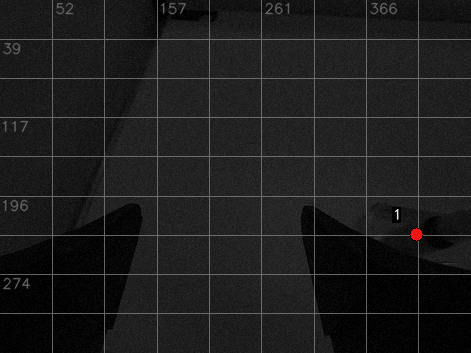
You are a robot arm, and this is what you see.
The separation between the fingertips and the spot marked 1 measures 0.284 metres.
